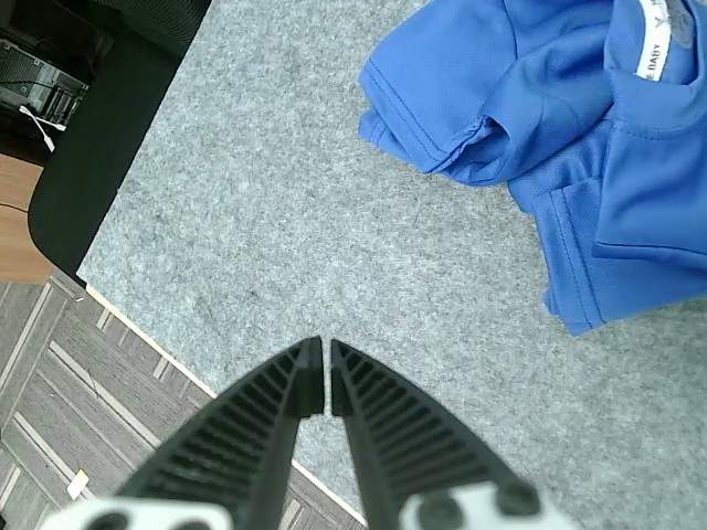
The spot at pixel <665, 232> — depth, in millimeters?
About 225 mm.

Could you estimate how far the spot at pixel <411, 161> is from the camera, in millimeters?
About 310 mm.

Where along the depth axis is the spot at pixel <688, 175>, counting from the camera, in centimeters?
About 22.7 cm.

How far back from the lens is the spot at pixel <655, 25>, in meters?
About 0.223 m.

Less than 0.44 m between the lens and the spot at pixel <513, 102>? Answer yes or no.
Yes.

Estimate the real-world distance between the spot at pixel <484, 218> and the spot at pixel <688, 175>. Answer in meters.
About 0.105 m.

